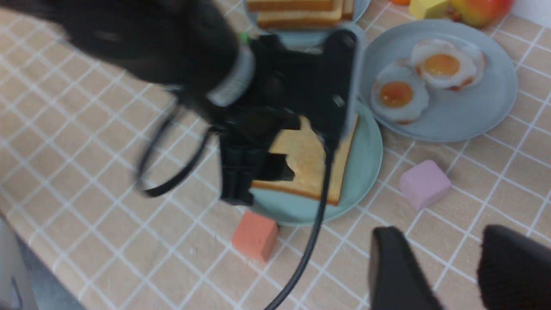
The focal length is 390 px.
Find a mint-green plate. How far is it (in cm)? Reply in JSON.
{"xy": [361, 172], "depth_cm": 44.4}
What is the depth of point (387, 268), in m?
0.092
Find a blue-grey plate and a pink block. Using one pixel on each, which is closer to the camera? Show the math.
Blue-grey plate: pixel (452, 124), depth ≈ 46.1 cm
Pink block: pixel (423, 183), depth ≈ 39.8 cm
Depths: 39.8 < 46.1
Answer: pink block
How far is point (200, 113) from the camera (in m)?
0.274
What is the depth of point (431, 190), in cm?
39.3
